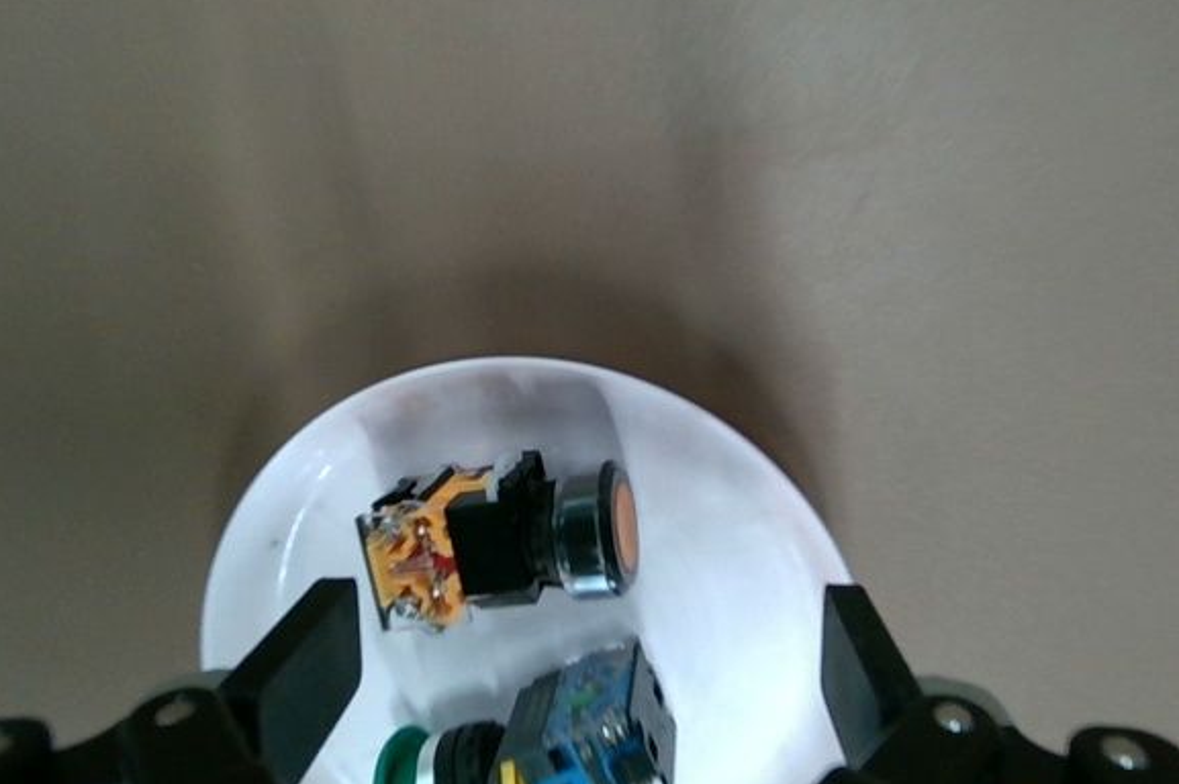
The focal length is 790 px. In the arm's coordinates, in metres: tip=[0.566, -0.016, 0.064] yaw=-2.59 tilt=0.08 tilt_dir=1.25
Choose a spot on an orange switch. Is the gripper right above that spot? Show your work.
Orange switch: pixel (505, 544)
Going straight down, the gripper lands at: (613, 537)
Offset right in the picture ≈ -0.028 m
Offset up in the picture ≈ -0.003 m
Picture right, in the arm's axes = (cos(yaw), sin(yaw)) = (cos(-2.59), sin(-2.59)) = (-0.852, -0.524)
Picture up, in the arm's axes = (-sin(yaw), cos(yaw)) = (0.524, -0.852)
Move = offset right * picture right + offset up * picture up = -0.028 * (-0.852, -0.524) + (-0.003) * (0.524, -0.852) = (0.022, 0.017) m
New position = tip + move = (0.566, -0.016) + (0.022, 0.017) = (0.588, 0.001) m
Length of the move = sqrt(0.022^2 + 0.017^2) = 0.028 m
Lined up (within 0.02 m)? 0.028 >= 0.02, so no
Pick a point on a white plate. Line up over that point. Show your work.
White plate: pixel (748, 537)
Going straight down, the gripper lands at: (613, 537)
Offset right in the picture ≈ 0.035 m
Offset up in the picture ≈ -0.012 m
Picture right, in the arm's axes = (cos(yaw), sin(yaw)) = (cos(-2.59), sin(-2.59)) = (-0.852, -0.524)
Picture up, in the arm's axes = (-sin(yaw), cos(yaw)) = (0.524, -0.852)
Move = offset right * picture right + offset up * picture up = 0.035 * (-0.852, -0.524) + (-0.012) * (0.524, -0.852) = (-0.036, -0.008) m
New position = tip + move = (0.566, -0.016) + (-0.036, -0.008) = (0.530, -0.024) m
Length of the move = sqrt((-0.036)^2 + (-0.008)^2) = 0.037 m
Lined up before the move (within 0.02 m)? 0.037 >= 0.02, so no
